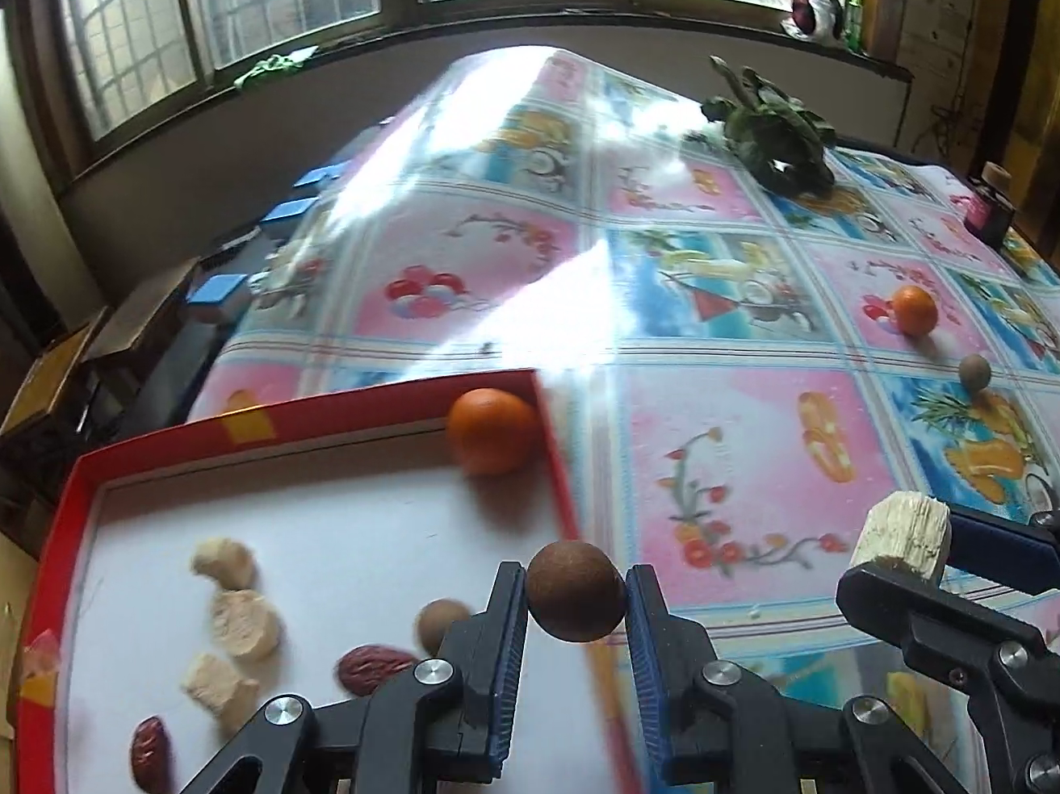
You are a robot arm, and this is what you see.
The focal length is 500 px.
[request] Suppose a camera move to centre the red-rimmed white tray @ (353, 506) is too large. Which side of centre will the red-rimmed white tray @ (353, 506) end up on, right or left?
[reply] right
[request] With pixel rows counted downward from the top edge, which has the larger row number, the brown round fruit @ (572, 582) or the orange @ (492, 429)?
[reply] the brown round fruit
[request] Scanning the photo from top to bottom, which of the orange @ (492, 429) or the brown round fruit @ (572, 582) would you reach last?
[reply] the brown round fruit
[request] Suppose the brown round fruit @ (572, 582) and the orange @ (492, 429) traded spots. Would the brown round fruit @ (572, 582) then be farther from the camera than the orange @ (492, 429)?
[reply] yes
